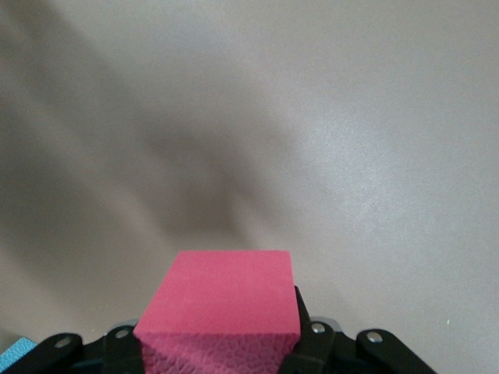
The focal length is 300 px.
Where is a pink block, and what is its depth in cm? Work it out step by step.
Pixel: (221, 315)
Edges: (145, 312), (297, 312)
Span in the image = 297 − 145 = 152 px
Real span ≈ 6.3 cm
Depth = focal length × real span ÷ span in the image = 300 × 6.3 ÷ 152 = 12.4 cm
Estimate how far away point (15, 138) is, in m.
0.279
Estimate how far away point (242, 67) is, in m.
0.247
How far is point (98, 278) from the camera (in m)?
0.296
